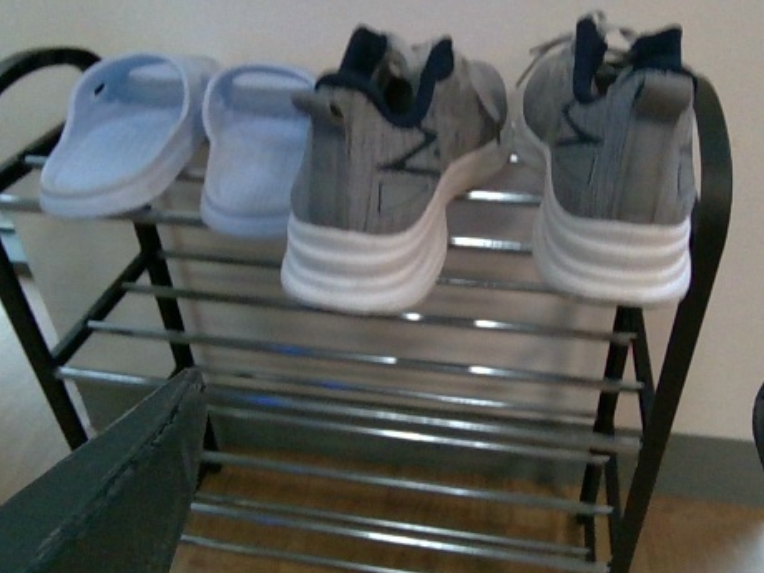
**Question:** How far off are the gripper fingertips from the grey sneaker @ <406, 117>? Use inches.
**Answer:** 8.7

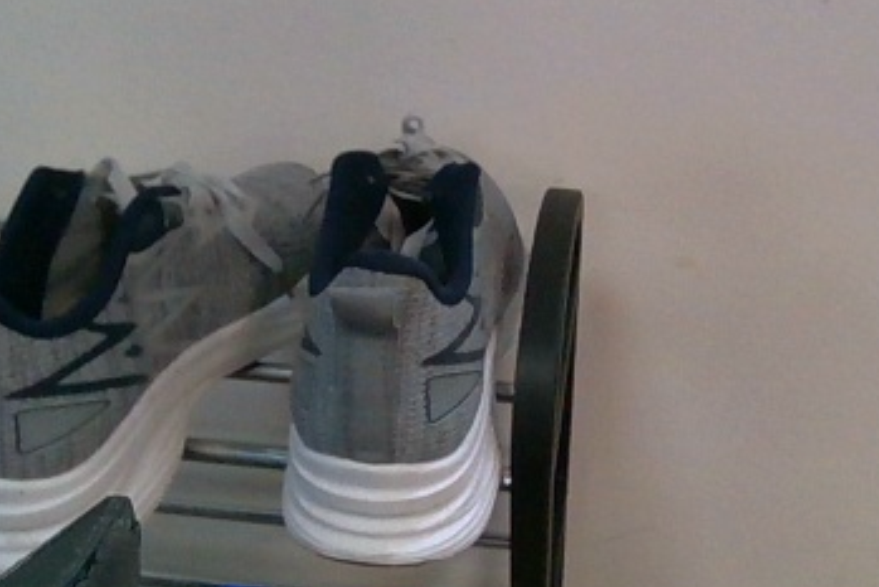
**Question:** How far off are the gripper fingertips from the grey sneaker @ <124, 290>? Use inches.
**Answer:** 11.6

